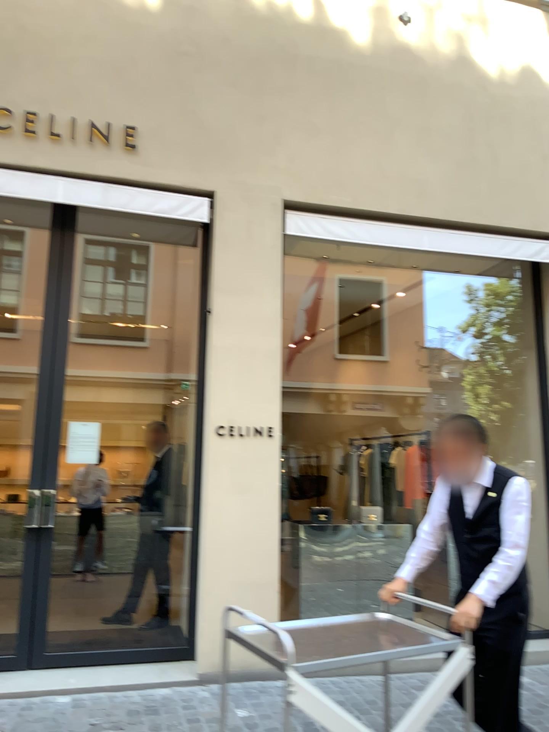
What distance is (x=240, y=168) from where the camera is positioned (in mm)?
4910

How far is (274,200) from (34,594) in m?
3.38

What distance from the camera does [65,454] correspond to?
442 cm

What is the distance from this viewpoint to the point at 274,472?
4492mm

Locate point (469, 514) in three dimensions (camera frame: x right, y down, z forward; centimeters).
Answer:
(88, 68, 276)

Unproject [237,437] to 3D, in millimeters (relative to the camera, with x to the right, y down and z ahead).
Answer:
(-279, 535, 4430)

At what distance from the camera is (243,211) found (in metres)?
4.77

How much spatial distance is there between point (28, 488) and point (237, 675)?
1910 millimetres

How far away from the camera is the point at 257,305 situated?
15.2 ft

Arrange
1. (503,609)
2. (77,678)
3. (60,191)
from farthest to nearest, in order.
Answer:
(60,191) → (77,678) → (503,609)

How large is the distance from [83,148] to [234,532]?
121 inches

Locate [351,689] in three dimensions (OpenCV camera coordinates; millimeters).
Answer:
(491, 2098, 3928)

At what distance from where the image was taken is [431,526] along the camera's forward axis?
2922mm

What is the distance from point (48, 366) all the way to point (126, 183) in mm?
1450

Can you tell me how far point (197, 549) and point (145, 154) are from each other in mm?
2998

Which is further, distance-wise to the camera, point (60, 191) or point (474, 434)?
point (60, 191)

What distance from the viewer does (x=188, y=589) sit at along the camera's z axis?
424cm

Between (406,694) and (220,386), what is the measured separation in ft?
7.78

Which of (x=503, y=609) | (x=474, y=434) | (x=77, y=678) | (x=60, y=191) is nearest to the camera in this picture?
(x=503, y=609)

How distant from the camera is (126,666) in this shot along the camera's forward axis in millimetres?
4133

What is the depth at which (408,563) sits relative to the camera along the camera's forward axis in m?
2.97

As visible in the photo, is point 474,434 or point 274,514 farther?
point 274,514
